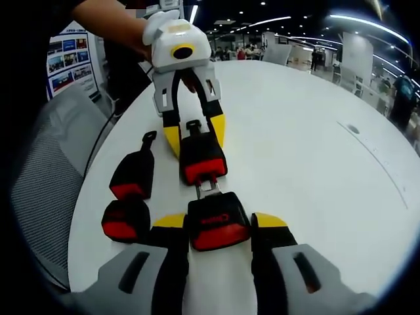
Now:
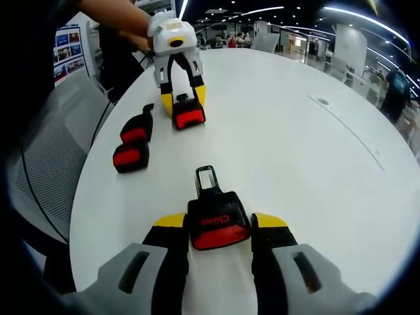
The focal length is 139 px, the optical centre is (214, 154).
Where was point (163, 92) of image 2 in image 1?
[166, 125]
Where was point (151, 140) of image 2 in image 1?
[152, 196]
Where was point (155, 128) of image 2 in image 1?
[156, 175]
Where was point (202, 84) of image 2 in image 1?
[220, 113]
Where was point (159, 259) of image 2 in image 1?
on the gripper
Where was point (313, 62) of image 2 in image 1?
[320, 72]
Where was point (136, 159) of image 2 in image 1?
[132, 236]
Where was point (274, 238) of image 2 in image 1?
on the gripper
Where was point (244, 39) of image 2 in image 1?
[253, 51]
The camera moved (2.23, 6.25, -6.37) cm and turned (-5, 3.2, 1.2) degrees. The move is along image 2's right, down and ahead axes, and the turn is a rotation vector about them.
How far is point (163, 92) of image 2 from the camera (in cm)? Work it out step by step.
Same point in image 1: (166, 125)
Lens distortion: too large to triangulate
Estimated depth ≈ 23.2 cm
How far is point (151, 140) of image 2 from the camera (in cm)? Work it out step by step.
Same point in image 1: (152, 196)
Lens distortion: too large to triangulate
Estimated depth ≈ 21.6 cm
